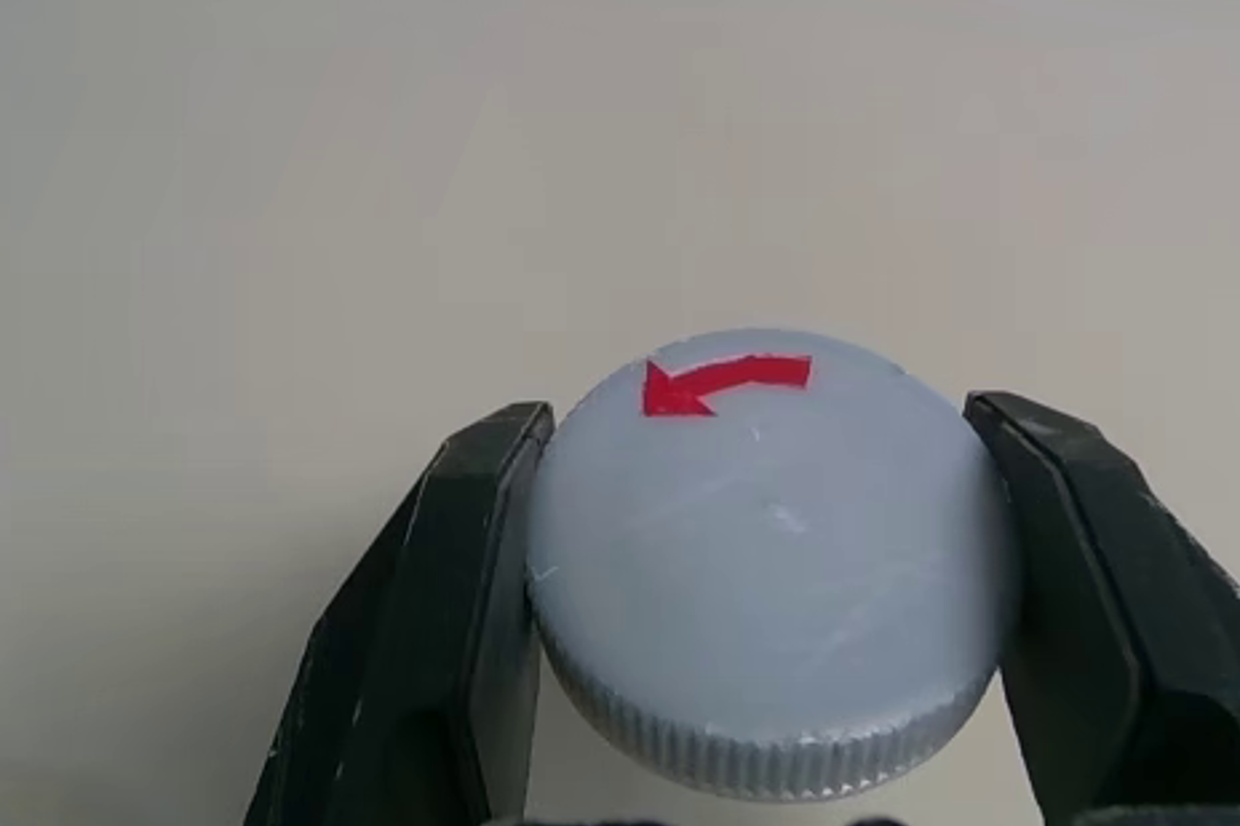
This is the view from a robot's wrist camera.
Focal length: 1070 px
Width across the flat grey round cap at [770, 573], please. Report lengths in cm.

4.7 cm.

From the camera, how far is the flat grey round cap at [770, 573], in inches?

4.1 in.

